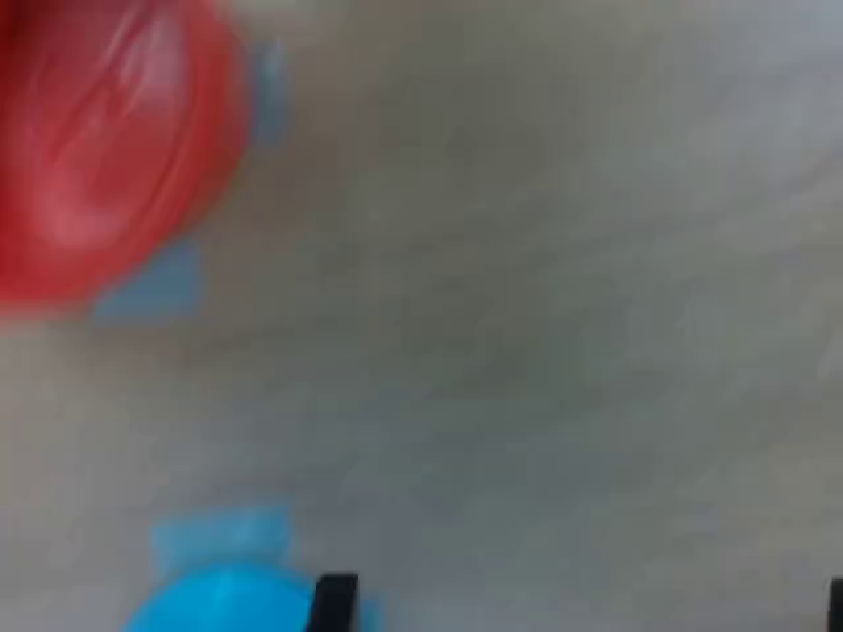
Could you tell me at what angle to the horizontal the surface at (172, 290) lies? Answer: about 0 deg
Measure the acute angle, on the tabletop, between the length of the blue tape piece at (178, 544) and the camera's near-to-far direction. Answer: about 84 deg
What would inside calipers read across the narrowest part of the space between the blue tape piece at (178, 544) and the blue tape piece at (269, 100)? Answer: about 11 centimetres
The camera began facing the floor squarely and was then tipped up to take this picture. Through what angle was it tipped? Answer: about 12 deg
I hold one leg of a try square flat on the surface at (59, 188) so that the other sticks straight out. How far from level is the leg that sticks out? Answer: about 85 deg
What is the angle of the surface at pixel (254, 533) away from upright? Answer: about 89 deg
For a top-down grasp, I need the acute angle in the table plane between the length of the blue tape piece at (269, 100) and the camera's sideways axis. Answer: about 86 deg
